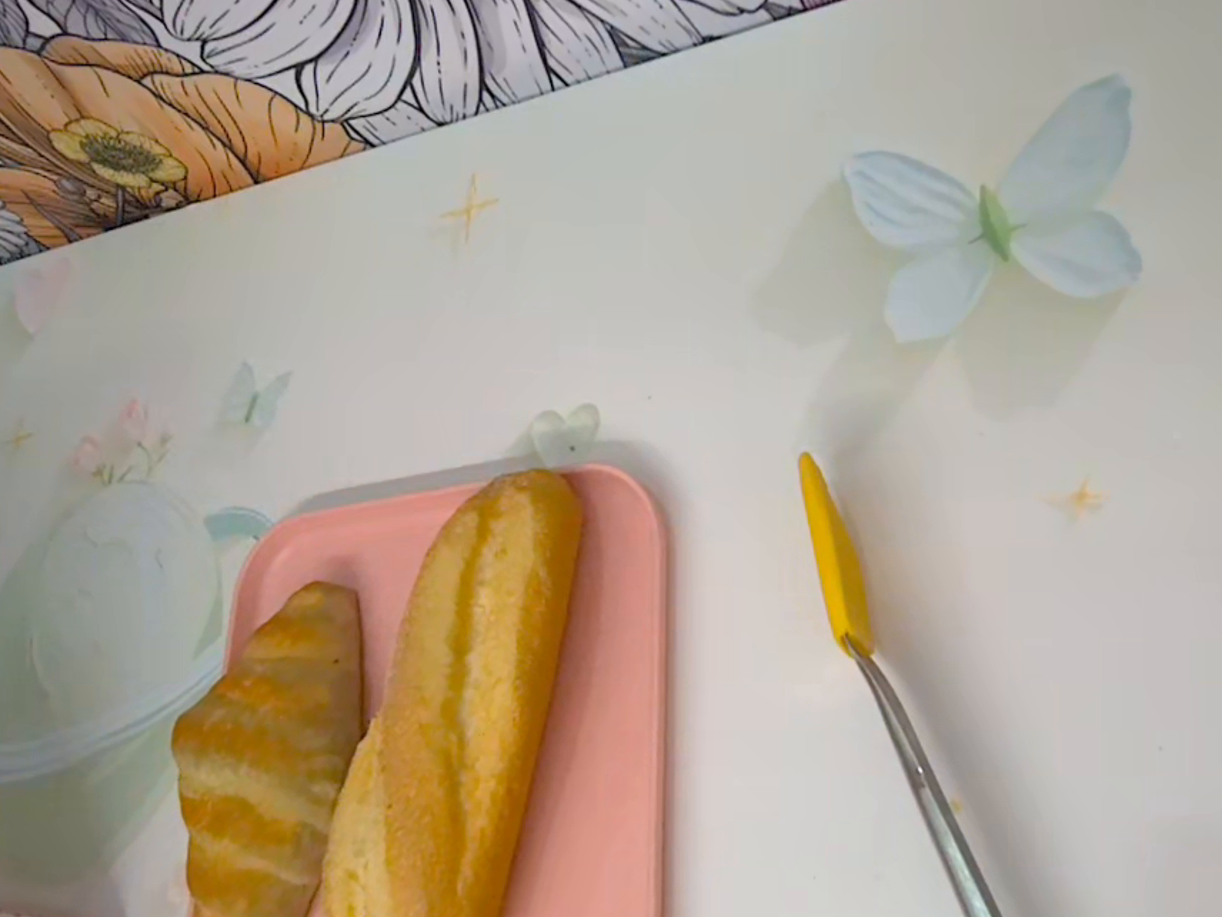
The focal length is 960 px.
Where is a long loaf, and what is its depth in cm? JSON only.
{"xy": [443, 760], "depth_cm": 33.4}
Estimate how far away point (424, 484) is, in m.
0.438
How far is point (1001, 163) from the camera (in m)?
0.359
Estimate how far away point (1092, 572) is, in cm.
30.6
